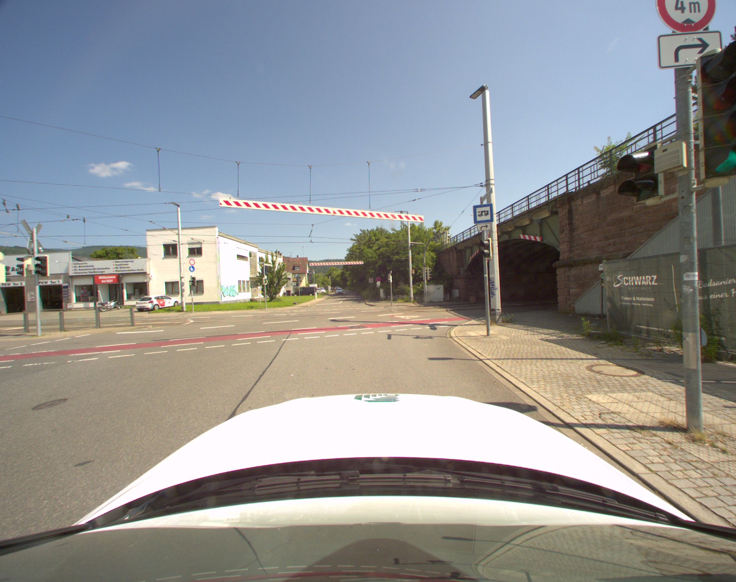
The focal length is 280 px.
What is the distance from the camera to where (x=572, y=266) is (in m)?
13.4

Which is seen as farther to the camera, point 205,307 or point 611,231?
point 205,307

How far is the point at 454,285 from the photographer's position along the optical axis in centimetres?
3014

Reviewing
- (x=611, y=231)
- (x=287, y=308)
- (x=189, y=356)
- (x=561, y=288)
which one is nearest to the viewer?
(x=189, y=356)

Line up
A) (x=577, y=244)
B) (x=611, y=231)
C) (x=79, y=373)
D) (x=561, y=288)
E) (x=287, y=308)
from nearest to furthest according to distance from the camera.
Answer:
(x=79, y=373) → (x=611, y=231) → (x=577, y=244) → (x=561, y=288) → (x=287, y=308)

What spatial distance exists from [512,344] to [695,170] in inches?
208

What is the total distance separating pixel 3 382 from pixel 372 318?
11.7 meters

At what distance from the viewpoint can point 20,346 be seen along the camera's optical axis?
920cm

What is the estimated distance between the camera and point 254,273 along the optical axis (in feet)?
132

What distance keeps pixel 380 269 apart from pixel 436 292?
9347mm

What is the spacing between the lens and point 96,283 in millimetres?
31031

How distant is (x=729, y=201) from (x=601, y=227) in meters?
4.22

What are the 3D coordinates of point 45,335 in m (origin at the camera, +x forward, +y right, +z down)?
(11.38, -13.52, 1.88)

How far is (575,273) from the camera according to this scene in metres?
13.2

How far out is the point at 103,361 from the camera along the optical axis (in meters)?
6.79

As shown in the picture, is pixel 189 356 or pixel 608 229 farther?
pixel 608 229

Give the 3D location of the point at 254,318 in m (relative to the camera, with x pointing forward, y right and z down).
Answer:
(17.48, -7.51, 1.79)

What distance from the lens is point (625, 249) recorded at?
1066 cm

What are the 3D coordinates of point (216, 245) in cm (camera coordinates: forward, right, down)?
(2868, -1628, -452)

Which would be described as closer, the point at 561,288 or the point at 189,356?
the point at 189,356

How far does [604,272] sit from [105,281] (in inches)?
1736

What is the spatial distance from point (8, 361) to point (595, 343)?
14565mm

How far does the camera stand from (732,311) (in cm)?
447
